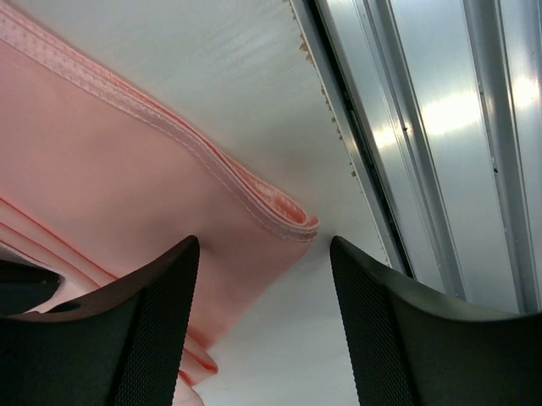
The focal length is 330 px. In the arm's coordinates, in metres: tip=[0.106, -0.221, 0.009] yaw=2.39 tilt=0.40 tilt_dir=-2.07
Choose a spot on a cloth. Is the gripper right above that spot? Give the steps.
Cloth: at (110, 178)
Spot straight below the gripper: (264, 243)
Error right in the image ≈ -0.065 m
Error up in the image ≈ 0.030 m
Image right, in the arm's axes = (cos(yaw), sin(yaw)) = (cos(2.39), sin(2.39)) = (-0.731, 0.683)
Image up, in the arm's axes = (-sin(yaw), cos(yaw)) = (-0.683, -0.731)
Move = error right × image right + error up × image up = -0.065 × (-0.731, 0.683) + 0.030 × (-0.683, -0.731) = (0.027, -0.066) m
Goal = tip + move = (0.106, -0.221) + (0.027, -0.066) = (0.133, -0.287) m
Length of the move = √(0.027² + (-0.066)²) = 0.071 m
Lined up (within 0.02 m)? 0.071 ≥ 0.02, so no
